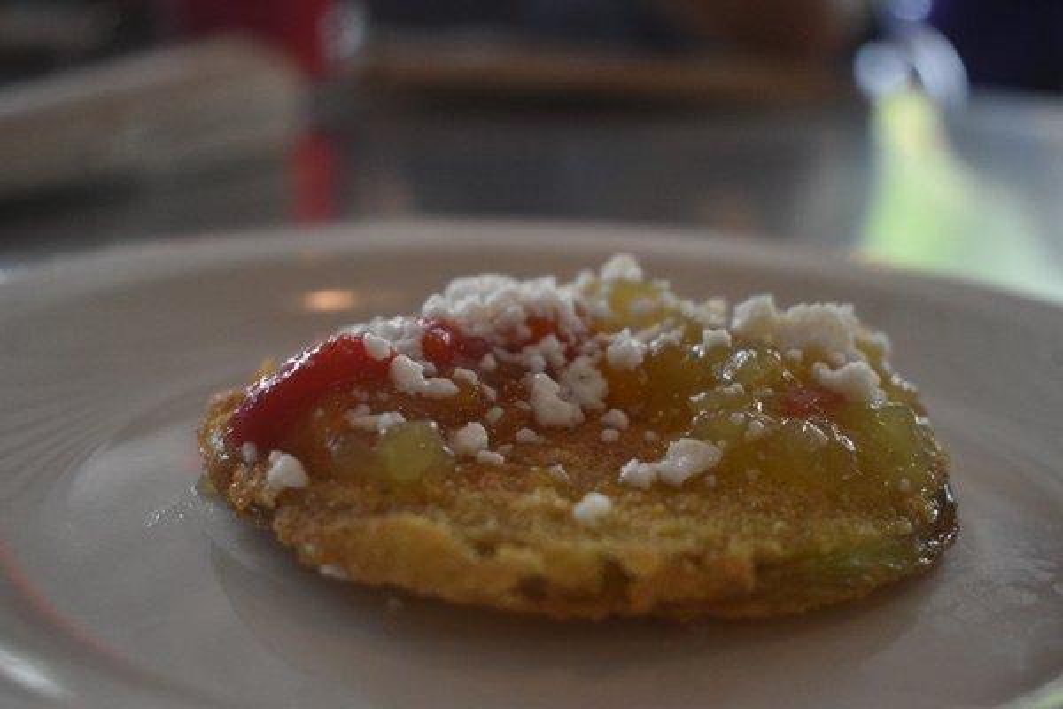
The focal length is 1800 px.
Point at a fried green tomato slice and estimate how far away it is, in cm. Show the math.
Pixel: (603, 477)
Edges: (204, 451), (943, 477)
Size in pixels = sqrt((943 - 204)^2 + (477 - 451)^2) = 739 px
Actual size: about 8.3 cm
Distance = focal length * actual size / size in pixels = 1800 * 8.3 / 739 = 20.2 cm
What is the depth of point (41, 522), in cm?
20.5
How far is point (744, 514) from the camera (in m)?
0.197
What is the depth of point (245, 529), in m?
0.206
